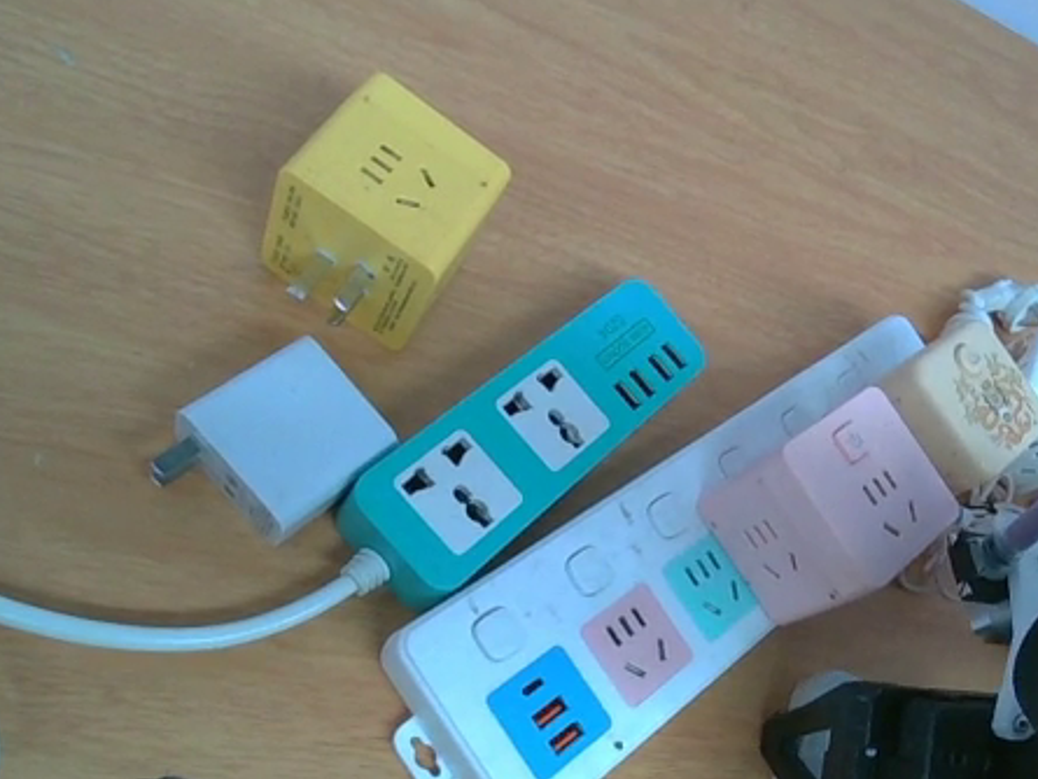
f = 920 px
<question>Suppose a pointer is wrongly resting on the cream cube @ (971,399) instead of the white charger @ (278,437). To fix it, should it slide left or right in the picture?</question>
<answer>Left.</answer>
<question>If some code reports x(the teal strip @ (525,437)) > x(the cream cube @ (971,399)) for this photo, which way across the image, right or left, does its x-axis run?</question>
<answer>Left.</answer>
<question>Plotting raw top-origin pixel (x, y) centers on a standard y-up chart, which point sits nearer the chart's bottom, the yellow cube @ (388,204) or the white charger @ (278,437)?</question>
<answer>The yellow cube.</answer>
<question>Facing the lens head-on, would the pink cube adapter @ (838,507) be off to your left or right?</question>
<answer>Left.</answer>
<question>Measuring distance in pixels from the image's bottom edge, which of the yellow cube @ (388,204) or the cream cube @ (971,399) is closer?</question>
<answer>The cream cube.</answer>
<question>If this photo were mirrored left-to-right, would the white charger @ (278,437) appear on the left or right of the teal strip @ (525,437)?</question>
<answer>Right.</answer>
